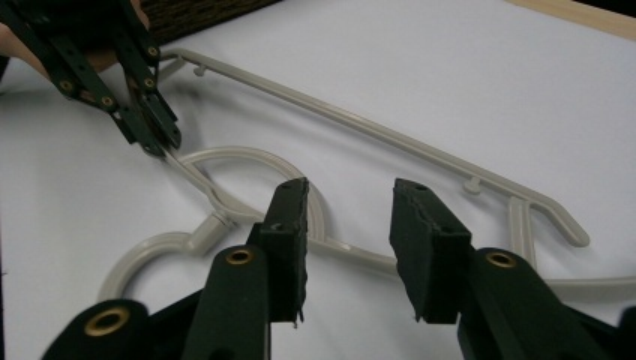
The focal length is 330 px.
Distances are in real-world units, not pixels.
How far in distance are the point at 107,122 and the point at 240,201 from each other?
16.4 cm

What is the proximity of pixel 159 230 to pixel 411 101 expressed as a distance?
0.211 m

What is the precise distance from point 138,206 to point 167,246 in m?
0.046

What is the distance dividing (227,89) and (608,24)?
1.316 ft

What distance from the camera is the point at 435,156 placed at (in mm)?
226

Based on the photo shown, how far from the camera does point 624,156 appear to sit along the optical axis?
212mm

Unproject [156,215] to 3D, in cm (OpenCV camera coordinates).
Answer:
(-10.7, 2.4, 21.7)

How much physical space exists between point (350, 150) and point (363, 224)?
0.205 ft

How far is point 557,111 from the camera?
245mm

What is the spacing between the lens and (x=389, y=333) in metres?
0.158

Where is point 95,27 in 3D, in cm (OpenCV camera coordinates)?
(-14.8, -10.2, 21.6)

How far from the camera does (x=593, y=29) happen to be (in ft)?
1.013

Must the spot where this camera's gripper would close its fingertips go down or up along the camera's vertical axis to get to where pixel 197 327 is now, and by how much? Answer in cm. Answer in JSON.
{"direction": "down", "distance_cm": 1.8}

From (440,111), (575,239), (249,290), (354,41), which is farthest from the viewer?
(354,41)

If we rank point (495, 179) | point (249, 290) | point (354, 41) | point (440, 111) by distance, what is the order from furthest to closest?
point (354, 41), point (440, 111), point (495, 179), point (249, 290)

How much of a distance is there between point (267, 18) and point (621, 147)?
1.159 ft

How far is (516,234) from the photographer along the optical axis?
0.184m

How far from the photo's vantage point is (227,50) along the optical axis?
0.345 meters

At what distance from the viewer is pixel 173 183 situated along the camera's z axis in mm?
233

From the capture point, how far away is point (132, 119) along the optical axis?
0.215m

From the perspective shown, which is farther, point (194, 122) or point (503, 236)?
point (194, 122)

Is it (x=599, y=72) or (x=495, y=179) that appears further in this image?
(x=599, y=72)

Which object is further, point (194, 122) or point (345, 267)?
point (194, 122)

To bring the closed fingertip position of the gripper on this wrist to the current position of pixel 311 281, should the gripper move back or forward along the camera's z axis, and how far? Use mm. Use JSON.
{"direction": "forward", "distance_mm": 66}

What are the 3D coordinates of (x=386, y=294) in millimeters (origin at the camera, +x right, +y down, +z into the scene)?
(36, 60, 170)

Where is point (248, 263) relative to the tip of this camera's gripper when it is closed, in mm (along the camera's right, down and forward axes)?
(-24, 11, -42)

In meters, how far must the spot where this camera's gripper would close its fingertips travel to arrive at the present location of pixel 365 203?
0.098
